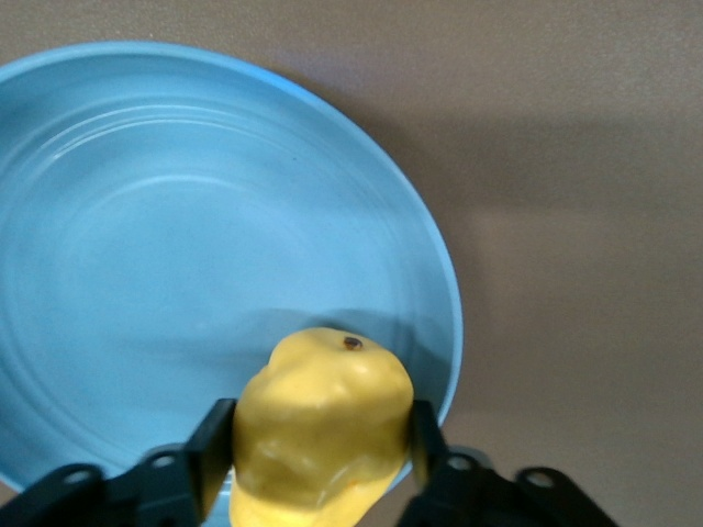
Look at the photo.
what depth is the spot at pixel (66,169) at
A) 146 mm
B) 280 mm
A
What is the depth value of the spot at pixel (65,194)?
A) 75 mm
B) 38 mm
C) 150 mm
C
how far is it the spot at pixel (549,323) to the spot at pixel (66,169)
A) 109 mm
B) 322 mm
C) 188 mm
C
